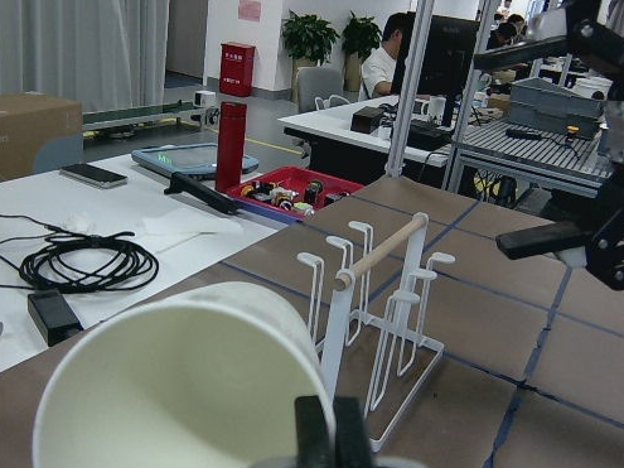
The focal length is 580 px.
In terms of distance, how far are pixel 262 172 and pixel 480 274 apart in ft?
2.47

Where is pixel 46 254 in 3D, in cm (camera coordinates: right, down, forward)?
(-46.7, 3.5, 101.1)

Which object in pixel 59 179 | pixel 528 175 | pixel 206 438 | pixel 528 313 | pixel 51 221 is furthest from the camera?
pixel 528 175

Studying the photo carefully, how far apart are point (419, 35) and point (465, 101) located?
25.95 inches

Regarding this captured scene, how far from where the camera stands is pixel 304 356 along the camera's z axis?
0.16 metres

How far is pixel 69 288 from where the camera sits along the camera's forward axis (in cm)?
92.9

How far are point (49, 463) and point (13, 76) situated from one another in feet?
13.44

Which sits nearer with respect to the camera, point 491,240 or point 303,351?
point 303,351

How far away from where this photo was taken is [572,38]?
27.0cm

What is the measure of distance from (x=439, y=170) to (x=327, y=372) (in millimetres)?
1604

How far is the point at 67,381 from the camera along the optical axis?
0.17 metres

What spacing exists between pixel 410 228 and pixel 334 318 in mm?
190

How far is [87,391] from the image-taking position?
18.0cm

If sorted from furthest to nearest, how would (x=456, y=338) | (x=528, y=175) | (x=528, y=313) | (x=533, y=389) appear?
(x=528, y=175)
(x=528, y=313)
(x=456, y=338)
(x=533, y=389)

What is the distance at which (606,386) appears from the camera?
773 mm

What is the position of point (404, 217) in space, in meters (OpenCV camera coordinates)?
(0.195, -0.035, 1.248)

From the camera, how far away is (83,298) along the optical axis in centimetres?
92.4

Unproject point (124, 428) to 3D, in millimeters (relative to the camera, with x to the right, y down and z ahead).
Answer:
(-63, 65, 195)

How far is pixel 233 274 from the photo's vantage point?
2.977 ft

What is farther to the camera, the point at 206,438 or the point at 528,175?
the point at 528,175

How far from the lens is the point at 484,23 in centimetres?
185.4

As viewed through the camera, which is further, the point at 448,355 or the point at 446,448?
the point at 448,355

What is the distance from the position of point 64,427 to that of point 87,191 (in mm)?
1263
